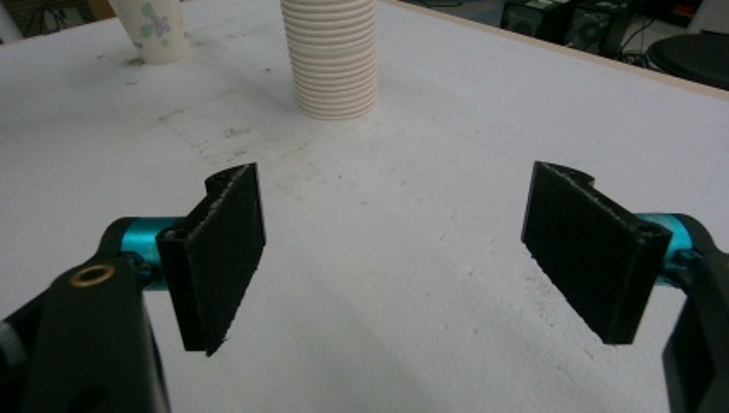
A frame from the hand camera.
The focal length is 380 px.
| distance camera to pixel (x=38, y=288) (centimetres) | 20 |
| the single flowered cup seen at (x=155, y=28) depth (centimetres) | 38 |
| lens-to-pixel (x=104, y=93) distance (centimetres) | 36 |
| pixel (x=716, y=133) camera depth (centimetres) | 29 |
